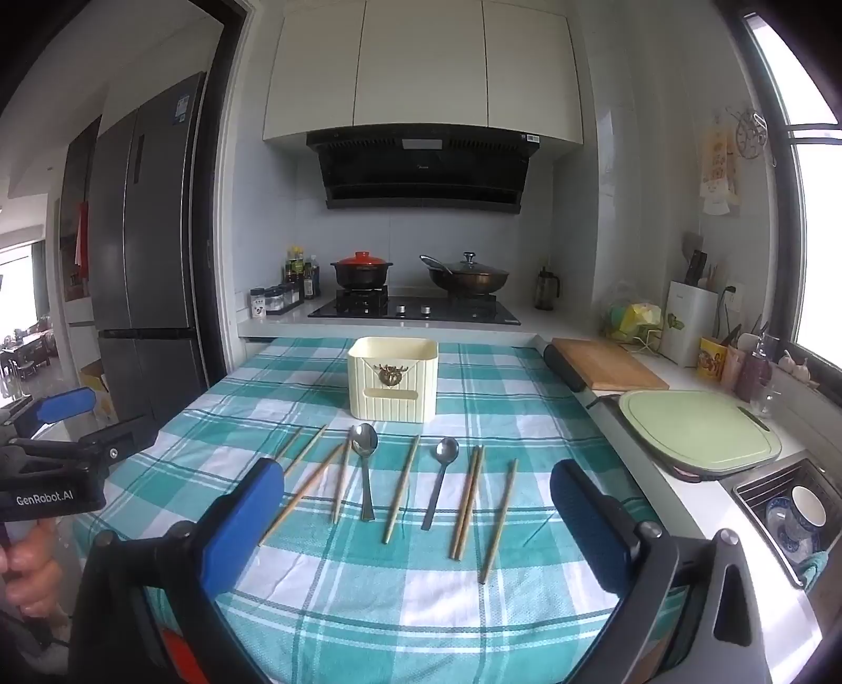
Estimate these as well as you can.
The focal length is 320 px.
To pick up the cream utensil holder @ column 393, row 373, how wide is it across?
0.159 m
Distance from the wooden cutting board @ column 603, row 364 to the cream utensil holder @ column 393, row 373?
0.503 m
